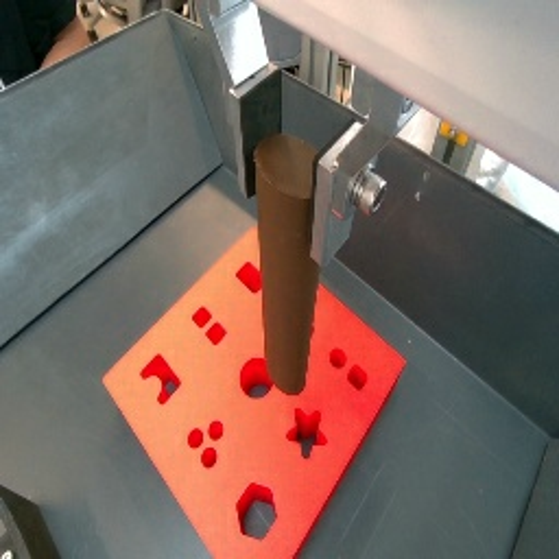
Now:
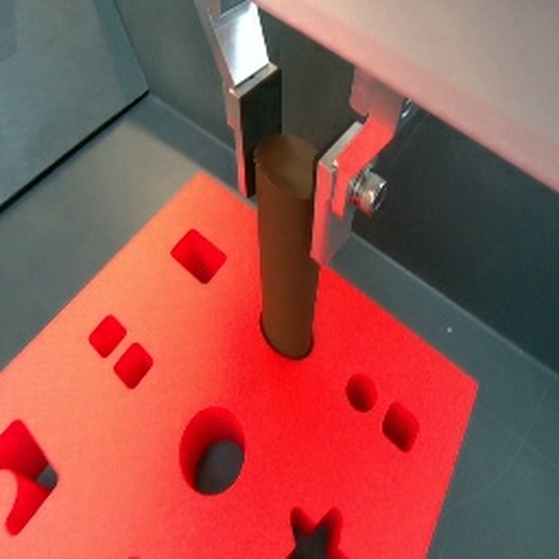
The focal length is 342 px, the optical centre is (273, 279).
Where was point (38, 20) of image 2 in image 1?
[158, 123]
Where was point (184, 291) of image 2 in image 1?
[243, 296]
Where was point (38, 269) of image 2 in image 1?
[155, 278]
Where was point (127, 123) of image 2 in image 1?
[208, 186]
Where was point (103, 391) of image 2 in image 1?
[201, 344]
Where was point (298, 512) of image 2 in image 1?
[298, 410]
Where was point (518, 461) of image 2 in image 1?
[441, 416]
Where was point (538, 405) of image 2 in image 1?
[461, 385]
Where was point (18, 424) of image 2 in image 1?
[159, 356]
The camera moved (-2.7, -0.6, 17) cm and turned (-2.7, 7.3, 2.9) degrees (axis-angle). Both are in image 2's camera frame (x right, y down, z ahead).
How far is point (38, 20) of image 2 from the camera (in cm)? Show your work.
Match in image 1: (158, 123)
Lens distortion: small, but non-square pixels can throw off triangulation
Depth ≈ 34.1 cm
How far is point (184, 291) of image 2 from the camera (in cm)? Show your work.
Match in image 1: (243, 296)
Lens distortion: small
With the camera's turn undone = (243, 296) rotated by (2.7, -7.3, -2.9) degrees = (199, 283)
Parallax in x = 199 - 184 = 15 px
Pixels from centre = 199 - 273 = -74 px
Depth = (focal length * move right - pixels from centre * move ahead) / parallax = (342 * (-2.7) - (-74) * 17) / 15 = (-923.4 - (-1258)) / 15 = 334.6 / 15 = 22.3 cm
